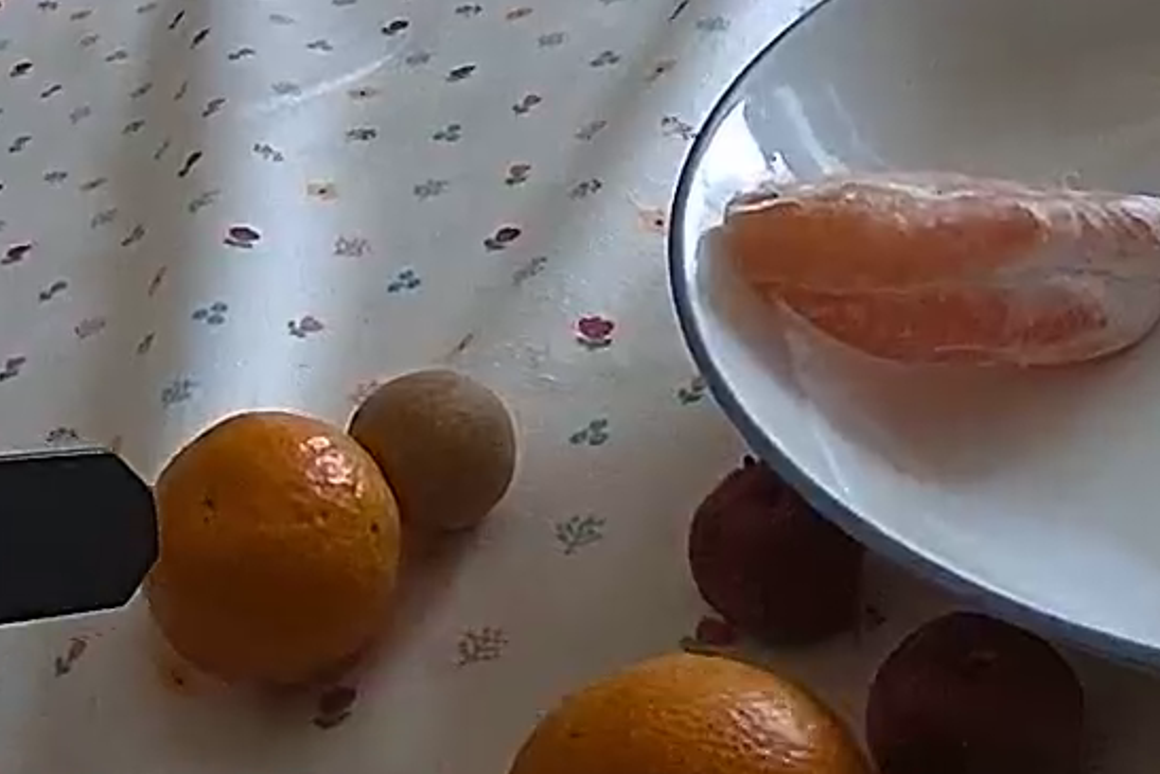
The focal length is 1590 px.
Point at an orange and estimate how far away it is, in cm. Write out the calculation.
Position in the image: (280, 543)
Edge pixels: (264, 684), (288, 414)
Size in the image = sqrt((288 - 264)**2 + (684 - 414)**2) = 271 px
Physical size ~ 3.8 cm
Distance = focal length * physical size / size in the image = 1590 * 3.8 / 271 = 22.3 cm
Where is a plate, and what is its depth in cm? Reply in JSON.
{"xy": [1154, 505], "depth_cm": 20.7}
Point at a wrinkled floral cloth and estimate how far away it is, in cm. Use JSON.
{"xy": [363, 102], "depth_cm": 37.5}
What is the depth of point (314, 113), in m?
0.37
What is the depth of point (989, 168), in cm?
26.5
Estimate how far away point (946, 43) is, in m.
0.27
